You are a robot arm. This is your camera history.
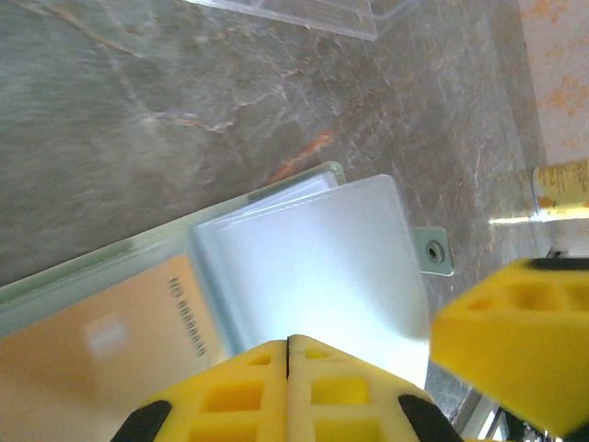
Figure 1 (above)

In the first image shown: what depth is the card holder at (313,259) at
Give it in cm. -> 13.8 cm
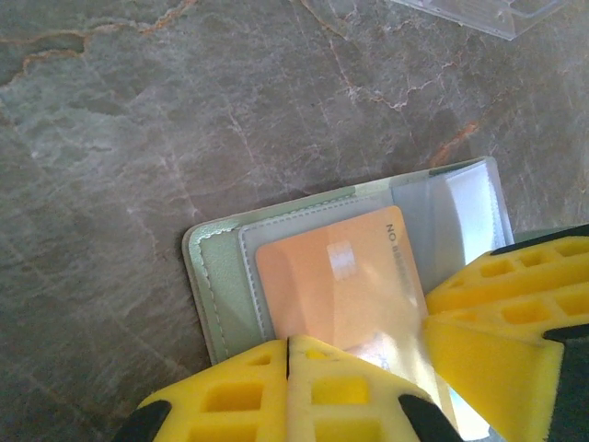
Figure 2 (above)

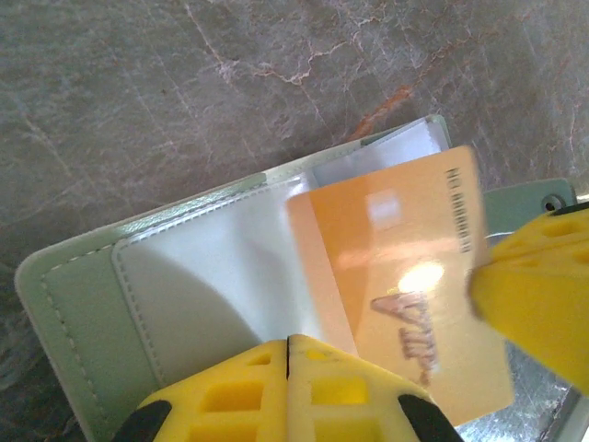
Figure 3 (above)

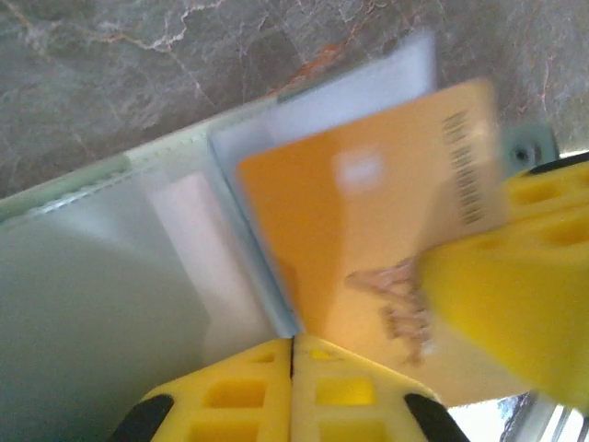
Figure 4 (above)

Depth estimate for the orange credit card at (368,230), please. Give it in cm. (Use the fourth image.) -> 8.6 cm
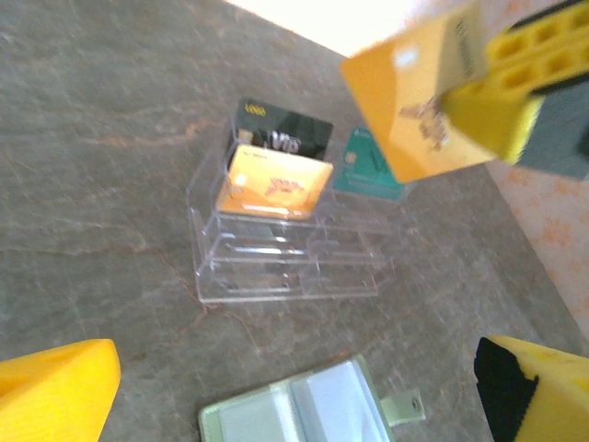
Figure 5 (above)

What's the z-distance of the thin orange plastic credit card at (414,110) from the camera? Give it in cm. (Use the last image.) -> 16.6 cm
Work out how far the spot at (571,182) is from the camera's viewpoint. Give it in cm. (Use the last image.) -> 67.9 cm
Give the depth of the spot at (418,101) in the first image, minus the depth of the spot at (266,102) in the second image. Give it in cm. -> 14.3 cm
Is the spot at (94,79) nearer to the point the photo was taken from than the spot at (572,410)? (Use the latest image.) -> no
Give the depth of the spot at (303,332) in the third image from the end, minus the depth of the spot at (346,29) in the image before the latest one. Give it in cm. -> -3.0 cm
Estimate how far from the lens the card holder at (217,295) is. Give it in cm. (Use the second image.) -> 9.0 cm
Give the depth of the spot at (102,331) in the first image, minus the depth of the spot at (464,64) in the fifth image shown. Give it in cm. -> -5.7 cm
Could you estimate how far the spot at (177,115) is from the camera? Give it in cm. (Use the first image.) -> 11.8 cm
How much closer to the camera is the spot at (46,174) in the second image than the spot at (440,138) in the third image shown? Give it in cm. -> 8.6 cm
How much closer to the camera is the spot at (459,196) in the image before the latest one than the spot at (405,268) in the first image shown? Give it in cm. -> 8.1 cm
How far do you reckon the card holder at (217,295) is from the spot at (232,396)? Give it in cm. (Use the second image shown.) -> 2.6 cm
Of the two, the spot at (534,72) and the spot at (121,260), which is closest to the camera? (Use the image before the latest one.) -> the spot at (121,260)
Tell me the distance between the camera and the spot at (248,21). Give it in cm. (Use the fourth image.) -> 10.3 cm
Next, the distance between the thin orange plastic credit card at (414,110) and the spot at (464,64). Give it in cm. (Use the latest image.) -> 2.8 cm
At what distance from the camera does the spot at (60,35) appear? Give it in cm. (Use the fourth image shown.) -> 7.5 cm
